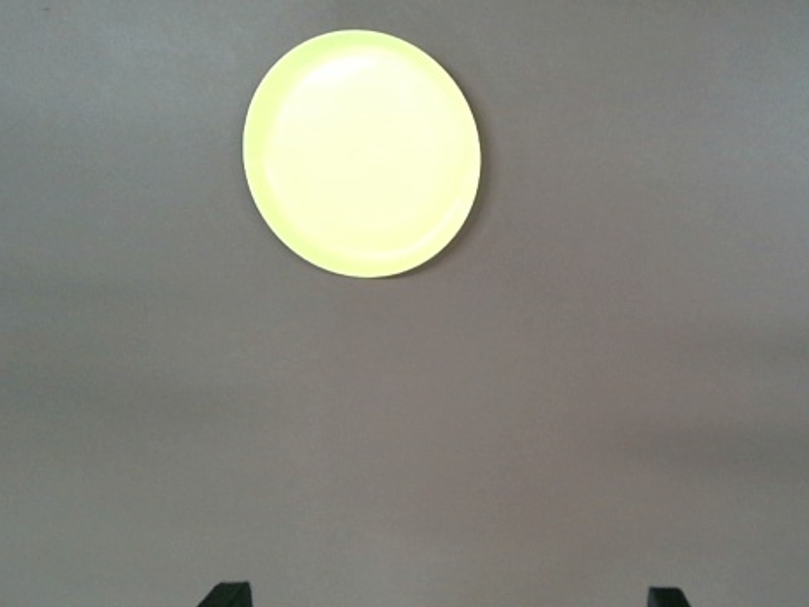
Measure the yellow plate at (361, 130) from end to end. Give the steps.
Physical size ~ 18.5 cm
Edge pixels: (361, 32), (361, 276)
Size in the image = 276 - 32 = 244 px
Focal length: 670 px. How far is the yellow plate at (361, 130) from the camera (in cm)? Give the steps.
Depth = focal length * physical size / size in the image = 670 * 18.5 / 244 = 50.8 cm
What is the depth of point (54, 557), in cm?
63.8
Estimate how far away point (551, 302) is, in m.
0.564
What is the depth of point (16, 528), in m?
0.630
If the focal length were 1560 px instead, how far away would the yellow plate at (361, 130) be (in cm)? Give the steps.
Depth = focal length * physical size / size in the image = 1560 * 18.5 / 244 = 118.3 cm
